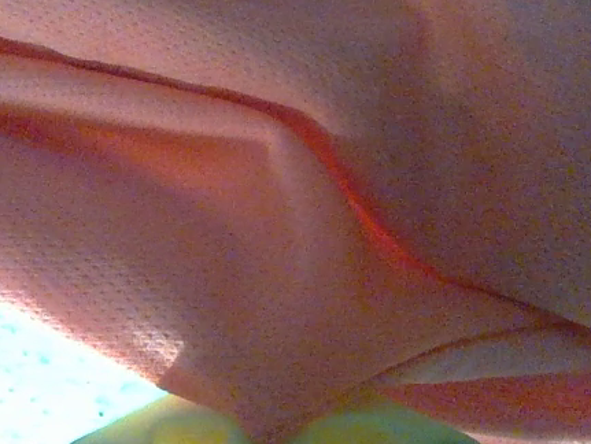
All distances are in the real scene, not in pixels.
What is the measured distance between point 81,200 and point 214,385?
1.52 inches

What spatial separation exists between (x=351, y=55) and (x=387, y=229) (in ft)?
0.111

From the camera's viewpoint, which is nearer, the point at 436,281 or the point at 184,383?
the point at 184,383

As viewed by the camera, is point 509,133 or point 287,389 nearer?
point 287,389

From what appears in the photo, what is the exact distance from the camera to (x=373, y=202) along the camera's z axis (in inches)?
4.08

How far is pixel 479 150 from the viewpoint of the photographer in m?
0.107

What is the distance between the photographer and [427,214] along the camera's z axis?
0.348 ft

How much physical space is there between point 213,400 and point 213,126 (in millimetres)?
48

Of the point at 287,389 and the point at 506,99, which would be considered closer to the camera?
the point at 287,389

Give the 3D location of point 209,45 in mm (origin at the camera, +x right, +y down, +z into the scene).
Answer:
(-16, -32, 96)

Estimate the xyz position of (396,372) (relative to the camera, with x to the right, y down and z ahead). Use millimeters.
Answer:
(17, 25, 93)

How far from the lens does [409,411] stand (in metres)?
0.074

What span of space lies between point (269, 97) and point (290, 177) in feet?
0.050

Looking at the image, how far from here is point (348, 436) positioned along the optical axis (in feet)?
0.240

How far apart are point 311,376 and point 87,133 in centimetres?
6.0

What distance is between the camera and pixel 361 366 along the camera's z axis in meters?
0.088

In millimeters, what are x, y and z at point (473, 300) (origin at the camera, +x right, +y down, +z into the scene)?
(34, 15, 107)

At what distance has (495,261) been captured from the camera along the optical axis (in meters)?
0.107

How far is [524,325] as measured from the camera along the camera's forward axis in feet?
0.352

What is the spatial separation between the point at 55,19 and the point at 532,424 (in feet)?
0.394

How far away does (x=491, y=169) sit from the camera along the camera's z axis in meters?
0.107
